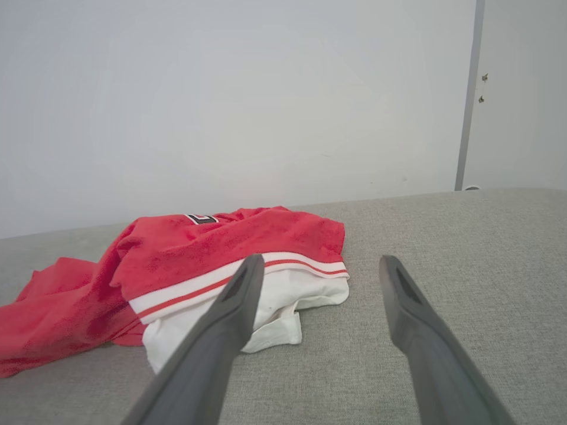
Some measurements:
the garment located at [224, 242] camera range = 22.1 centimetres
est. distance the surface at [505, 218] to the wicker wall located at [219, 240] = not in view
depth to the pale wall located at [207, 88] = 50.5 centimetres
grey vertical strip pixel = [469, 94]
